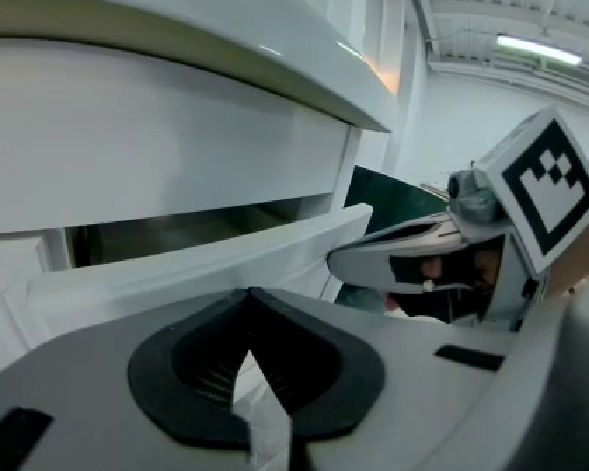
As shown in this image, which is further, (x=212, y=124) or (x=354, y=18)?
(x=354, y=18)

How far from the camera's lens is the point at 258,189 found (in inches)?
6.67

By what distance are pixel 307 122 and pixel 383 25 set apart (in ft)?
7.932

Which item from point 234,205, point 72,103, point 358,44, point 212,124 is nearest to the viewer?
point 72,103

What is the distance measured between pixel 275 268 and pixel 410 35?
134.95 inches

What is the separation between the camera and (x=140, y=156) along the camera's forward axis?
0.086 m

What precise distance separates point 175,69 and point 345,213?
0.602 ft

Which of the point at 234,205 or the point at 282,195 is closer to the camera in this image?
the point at 234,205

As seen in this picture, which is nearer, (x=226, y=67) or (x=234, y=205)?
(x=226, y=67)

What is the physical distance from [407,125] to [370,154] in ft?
3.420

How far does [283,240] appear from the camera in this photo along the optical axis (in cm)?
13.3

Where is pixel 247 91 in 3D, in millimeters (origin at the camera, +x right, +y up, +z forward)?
(-28, 95, 116)

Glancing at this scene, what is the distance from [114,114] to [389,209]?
481 mm

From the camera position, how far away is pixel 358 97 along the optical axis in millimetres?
161

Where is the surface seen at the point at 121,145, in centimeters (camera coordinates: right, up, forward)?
(-8.4, 4.2, 7.5)

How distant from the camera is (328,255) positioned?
0.188 m

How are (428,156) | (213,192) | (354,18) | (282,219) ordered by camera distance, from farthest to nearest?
(428,156) > (354,18) > (282,219) > (213,192)

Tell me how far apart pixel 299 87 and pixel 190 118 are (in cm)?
7.9

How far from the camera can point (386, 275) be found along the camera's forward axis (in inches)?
6.58

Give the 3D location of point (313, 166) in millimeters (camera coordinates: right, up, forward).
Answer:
(22, 73, 218)

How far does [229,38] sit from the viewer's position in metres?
0.062

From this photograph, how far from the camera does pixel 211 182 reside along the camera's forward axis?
0.129 meters

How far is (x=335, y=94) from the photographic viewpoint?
0.449 ft
